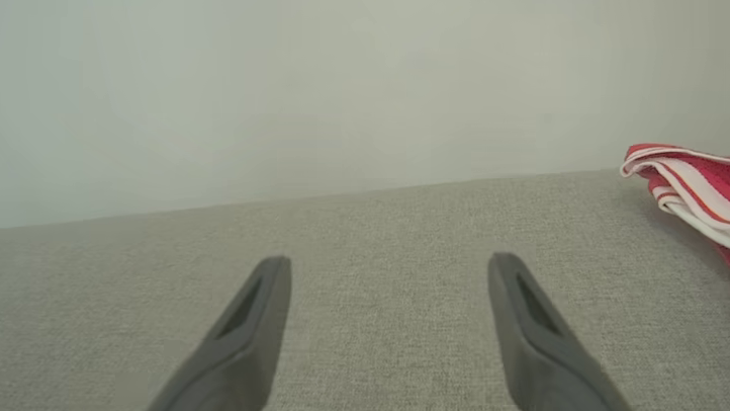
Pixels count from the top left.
[request] In three-dimensional space, how far apart are the point at <536, 89> and the point at <195, 172> (millimeters)? Reply in plain English.
[reply] The vector from the point at <536, 89> to the point at <195, 172> has a length of 375 millimetres.
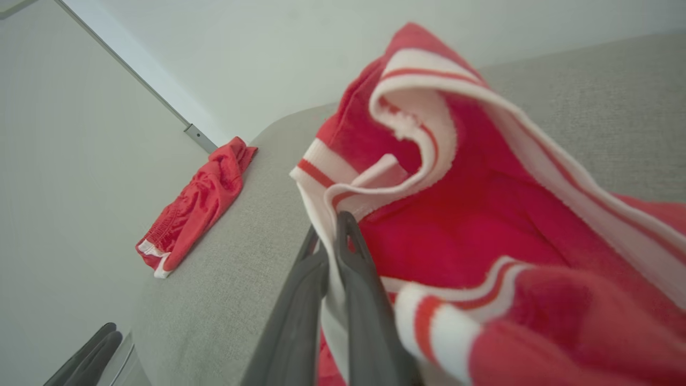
[request] In three-dimensional space, how far apart are the point at <179, 49> and the point at <203, 240> (millimeters)? Reply in plain English.
[reply] The vector from the point at <179, 49> to the point at <203, 240> has a length of 708 millimetres.
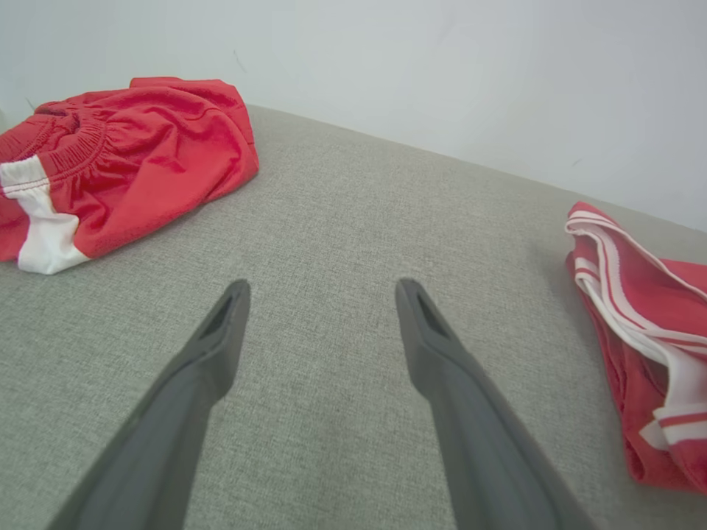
[request] In three-dimensional space, how far apart are the point at <23, 83> and the point at <554, 244> (millimeters)? Reply in plain English.
[reply] The vector from the point at <23, 83> to the point at <554, 244> has a length of 963 millimetres.
